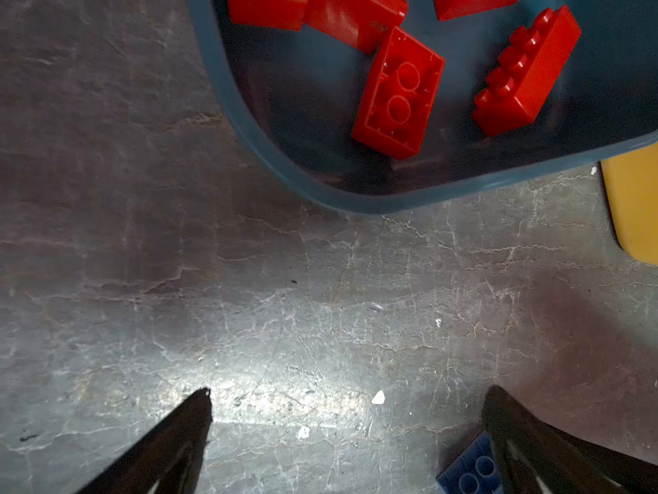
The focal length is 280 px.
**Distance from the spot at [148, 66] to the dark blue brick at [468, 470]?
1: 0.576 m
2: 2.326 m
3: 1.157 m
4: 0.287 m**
4

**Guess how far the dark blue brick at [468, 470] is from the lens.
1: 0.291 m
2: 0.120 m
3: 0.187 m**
3

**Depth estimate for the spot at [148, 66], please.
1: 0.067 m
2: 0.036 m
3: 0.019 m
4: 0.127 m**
4

